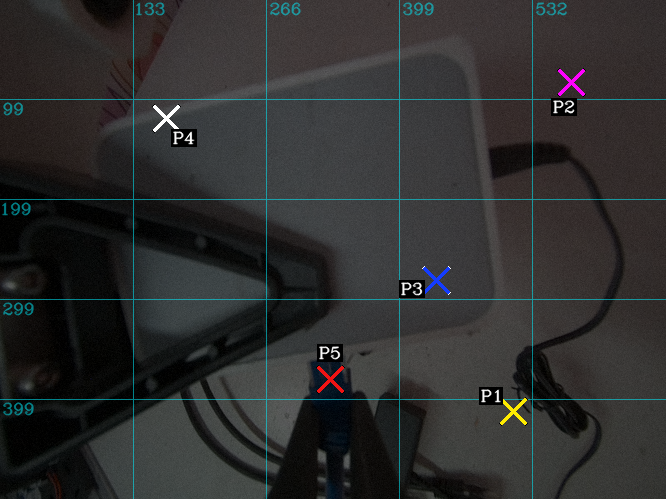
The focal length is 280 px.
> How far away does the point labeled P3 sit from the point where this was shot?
about 74 mm
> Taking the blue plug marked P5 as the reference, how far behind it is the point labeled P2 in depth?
about 146 mm
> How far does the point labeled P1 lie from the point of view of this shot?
about 199 mm
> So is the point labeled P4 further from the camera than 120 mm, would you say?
no
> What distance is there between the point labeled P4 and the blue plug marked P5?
about 83 mm
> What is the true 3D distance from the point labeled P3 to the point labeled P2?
about 269 mm
